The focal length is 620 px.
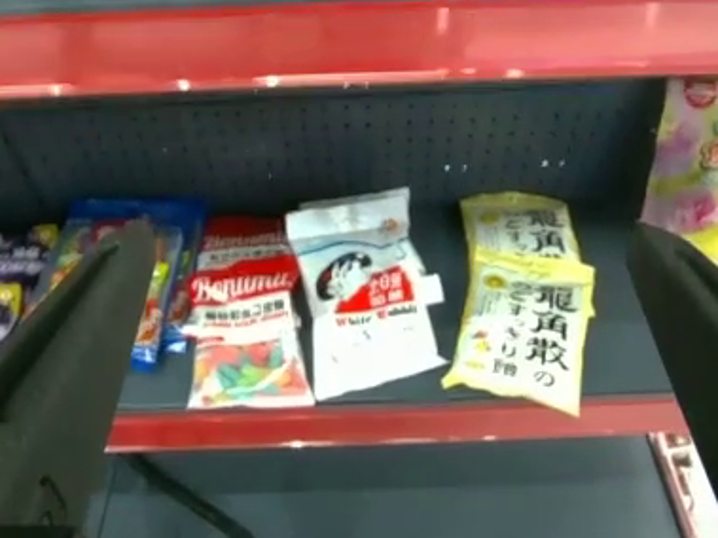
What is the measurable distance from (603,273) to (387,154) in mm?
291

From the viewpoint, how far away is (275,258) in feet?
2.304

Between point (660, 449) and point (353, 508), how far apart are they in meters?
0.495

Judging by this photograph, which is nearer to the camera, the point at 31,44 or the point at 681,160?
the point at 31,44

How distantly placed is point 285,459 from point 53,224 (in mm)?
492

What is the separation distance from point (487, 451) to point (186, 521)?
47.6 cm

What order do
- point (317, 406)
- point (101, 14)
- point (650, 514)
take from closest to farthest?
1. point (101, 14)
2. point (317, 406)
3. point (650, 514)

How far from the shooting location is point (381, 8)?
0.312 meters

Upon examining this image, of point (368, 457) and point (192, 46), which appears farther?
point (368, 457)

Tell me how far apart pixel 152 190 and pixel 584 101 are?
1.735ft

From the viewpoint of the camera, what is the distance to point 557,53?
32.5 cm

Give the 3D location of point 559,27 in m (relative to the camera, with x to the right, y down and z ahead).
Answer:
(0.103, -0.123, 0.320)

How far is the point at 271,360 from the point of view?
0.638m

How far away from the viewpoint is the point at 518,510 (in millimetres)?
946

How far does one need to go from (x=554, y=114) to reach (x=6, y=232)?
69.6cm

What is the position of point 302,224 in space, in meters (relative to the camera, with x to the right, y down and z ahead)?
(-0.064, -0.050, 0.706)

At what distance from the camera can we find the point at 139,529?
923mm

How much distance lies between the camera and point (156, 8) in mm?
312

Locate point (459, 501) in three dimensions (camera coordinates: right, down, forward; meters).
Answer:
(0.152, 0.352, 0.953)

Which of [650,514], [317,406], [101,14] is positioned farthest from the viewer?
[650,514]

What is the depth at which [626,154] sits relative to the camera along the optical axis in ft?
2.532

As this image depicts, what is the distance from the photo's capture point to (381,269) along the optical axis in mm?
684
